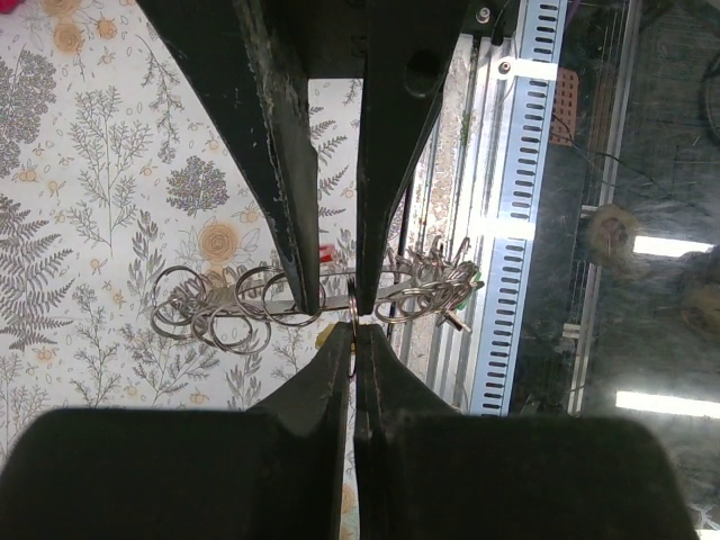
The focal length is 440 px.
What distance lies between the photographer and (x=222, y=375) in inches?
17.52

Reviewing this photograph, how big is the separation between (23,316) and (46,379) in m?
0.069

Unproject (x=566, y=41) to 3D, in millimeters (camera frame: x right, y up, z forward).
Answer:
(205, 237, 436)

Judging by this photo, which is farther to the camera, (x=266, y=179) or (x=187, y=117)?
(x=187, y=117)

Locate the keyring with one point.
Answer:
(352,306)

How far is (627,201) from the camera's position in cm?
44.2

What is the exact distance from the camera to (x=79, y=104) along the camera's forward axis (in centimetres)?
43.2

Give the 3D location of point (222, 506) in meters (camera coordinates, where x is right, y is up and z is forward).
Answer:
(-0.010, -0.016, 0.029)

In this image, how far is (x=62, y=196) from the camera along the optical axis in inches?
17.15

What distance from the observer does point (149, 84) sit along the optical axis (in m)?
0.432

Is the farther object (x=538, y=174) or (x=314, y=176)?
(x=538, y=174)

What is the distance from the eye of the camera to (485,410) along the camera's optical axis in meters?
0.449

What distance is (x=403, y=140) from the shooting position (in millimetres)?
98

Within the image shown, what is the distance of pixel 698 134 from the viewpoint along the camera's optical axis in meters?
0.440

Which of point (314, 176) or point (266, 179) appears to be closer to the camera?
point (266, 179)

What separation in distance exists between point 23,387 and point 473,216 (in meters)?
0.491

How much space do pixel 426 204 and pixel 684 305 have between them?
28.7 centimetres

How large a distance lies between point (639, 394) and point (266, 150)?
1.610 feet
